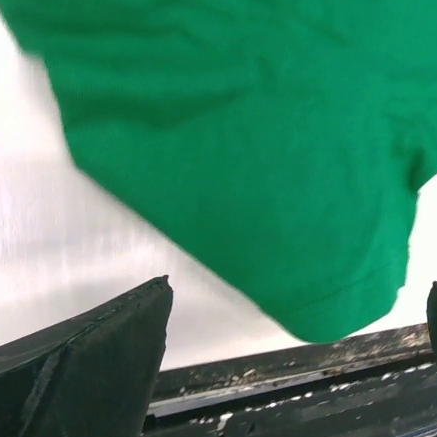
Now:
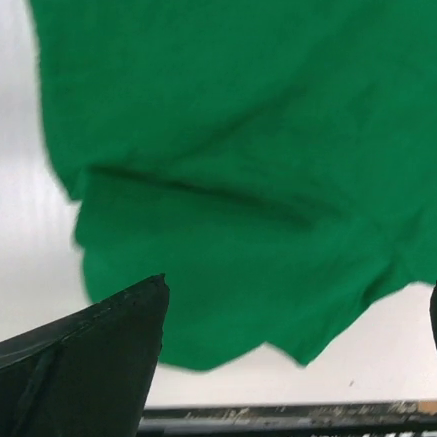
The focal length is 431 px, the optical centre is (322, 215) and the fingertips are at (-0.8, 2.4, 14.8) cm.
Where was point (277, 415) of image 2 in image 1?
[285, 373]
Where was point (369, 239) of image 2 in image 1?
[397, 116]
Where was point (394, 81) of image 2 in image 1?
out of view
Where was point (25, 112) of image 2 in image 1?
out of view
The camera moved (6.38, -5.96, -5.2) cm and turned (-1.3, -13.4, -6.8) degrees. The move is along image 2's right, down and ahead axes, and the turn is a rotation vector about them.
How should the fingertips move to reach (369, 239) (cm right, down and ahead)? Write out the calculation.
Match in image 1: (397, 116)
Lens distortion: small
Without the rotation = (397, 116) rotated by (1.3, 13.4, 6.8) degrees = (521, 114)
Parallax in x = 521 - 369 = 152 px
Pixels from centre = 521 - 322 = 199 px
Depth = (focal length × move right - pixels from centre × move ahead) / parallax = (431 × 6.38 - 199 × (-5.2)) / 152 = (2749.78 - (-1034.8)) / 152 = 3784.58 / 152 = 24.9 cm
Right of the camera = (x - centre x) × depth / focal length = (369 - 322) × 24.9 / 431 = 2.7 cm
Down from the camera = (y - centre y) × depth / focal length = (239 - 215) × 24.9 / 431 = 1.4 cm
Offset = (right, down, depth) - fingertips = (2.7, 1.4, 24.9) - (-0.8, 2.4, 14.8) = (3.5, -1.0, 10.1) cm
Between the fingers? no
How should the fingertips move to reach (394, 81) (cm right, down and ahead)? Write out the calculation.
Match in image 1: out of view, so can't triangulate
Depth by eye ≈ 21.1 cm
Right of the camera = (x - centre x) × depth / focal length = (394 - 322) × 21.1 / 431 = 3.5 cm
Down from the camera = (y - centre y) × depth / focal length = (81 - 215) × 21.1 / 431 = -6.6 cm
Offset = (right, down, depth) - fingertips = (3.5, -6.6, 21.1) - (-0.8, 2.4, 14.8) = (4.3, -9.0, 6.3) cm
Between the fingers? no
